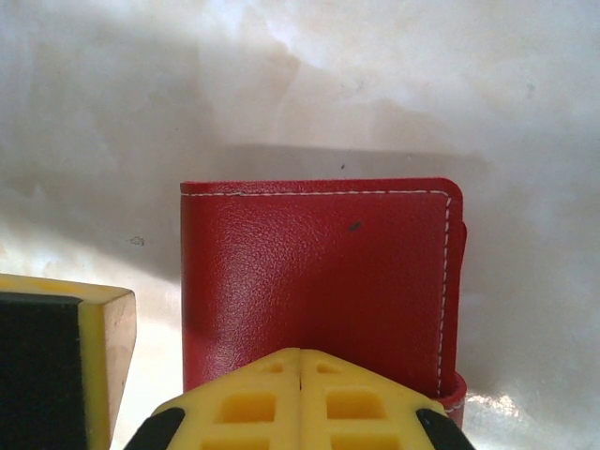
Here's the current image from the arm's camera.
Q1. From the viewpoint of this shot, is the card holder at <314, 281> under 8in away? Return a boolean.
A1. True

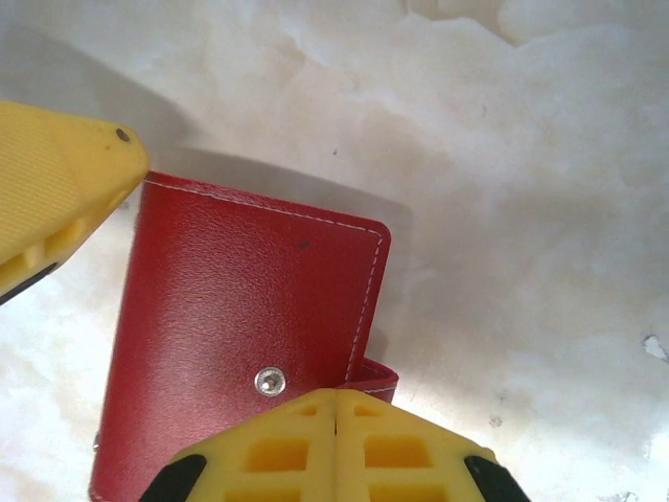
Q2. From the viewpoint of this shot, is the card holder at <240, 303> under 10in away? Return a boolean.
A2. True

